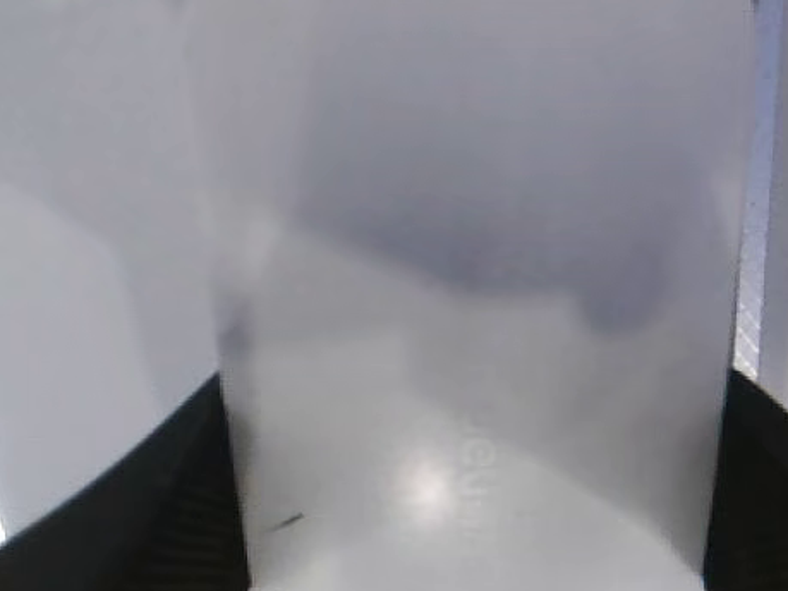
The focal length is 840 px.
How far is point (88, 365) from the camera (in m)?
0.171
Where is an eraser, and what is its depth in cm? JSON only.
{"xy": [472, 256], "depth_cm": 10.2}
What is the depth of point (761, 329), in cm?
17.9
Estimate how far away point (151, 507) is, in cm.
8.3
